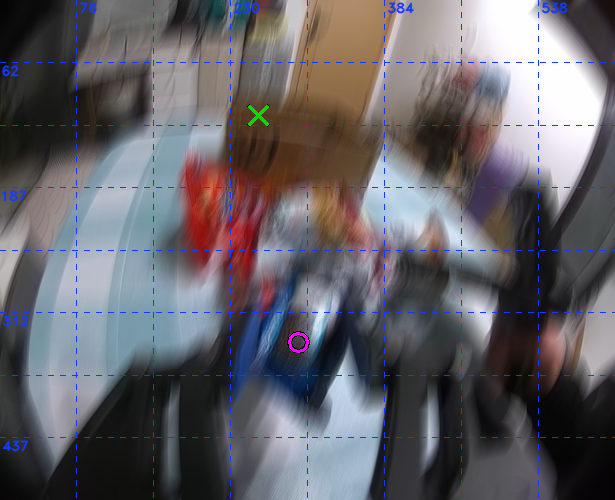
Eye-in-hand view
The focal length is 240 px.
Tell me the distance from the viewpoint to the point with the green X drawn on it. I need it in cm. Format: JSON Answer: {"answer_cm": 42.0}
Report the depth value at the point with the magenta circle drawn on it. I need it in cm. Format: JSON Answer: {"answer_cm": 9.4}
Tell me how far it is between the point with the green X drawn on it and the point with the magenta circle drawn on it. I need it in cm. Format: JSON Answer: {"answer_cm": 44.9}
